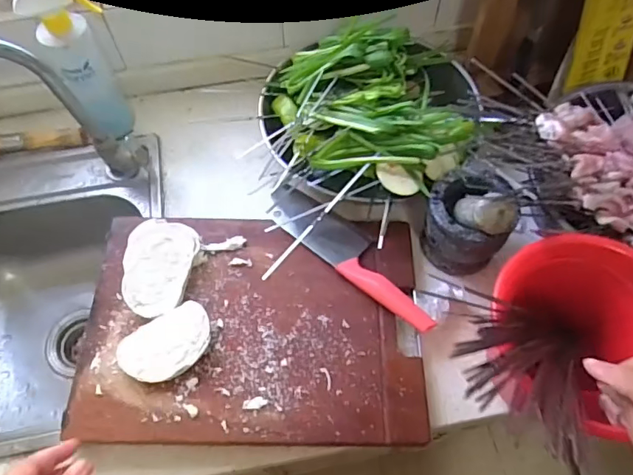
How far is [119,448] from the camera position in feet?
1.808

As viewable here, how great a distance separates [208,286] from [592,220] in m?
0.467

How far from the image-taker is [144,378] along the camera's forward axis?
54.9 centimetres

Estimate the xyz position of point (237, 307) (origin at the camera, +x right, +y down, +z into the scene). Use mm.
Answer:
(-97, 86, 609)

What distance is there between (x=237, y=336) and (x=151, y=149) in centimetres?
34.8

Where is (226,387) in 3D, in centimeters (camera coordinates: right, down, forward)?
(-10.1, 16.8, 56.0)

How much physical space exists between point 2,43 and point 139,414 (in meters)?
0.442

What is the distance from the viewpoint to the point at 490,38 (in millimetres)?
766

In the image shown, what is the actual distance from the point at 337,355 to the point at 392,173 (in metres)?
0.227

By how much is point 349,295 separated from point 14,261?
0.616 metres

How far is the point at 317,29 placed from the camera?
2.609 feet

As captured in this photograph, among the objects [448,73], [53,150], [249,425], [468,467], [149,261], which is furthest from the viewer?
[468,467]

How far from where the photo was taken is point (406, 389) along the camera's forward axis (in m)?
0.562

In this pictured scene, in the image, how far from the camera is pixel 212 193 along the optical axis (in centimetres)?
73.6

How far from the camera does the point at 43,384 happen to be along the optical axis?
0.772 metres

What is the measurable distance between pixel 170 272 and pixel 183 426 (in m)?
0.177

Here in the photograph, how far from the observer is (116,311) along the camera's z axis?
60.5 cm

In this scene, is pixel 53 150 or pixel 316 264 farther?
pixel 53 150

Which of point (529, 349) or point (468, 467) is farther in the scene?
point (468, 467)

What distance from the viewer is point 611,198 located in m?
0.586

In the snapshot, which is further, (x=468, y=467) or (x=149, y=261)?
(x=468, y=467)

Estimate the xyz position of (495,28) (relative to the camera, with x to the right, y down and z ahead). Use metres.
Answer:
(0.266, -0.311, 0.740)

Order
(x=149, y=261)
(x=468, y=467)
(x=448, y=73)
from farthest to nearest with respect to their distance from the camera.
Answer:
(x=468, y=467), (x=448, y=73), (x=149, y=261)
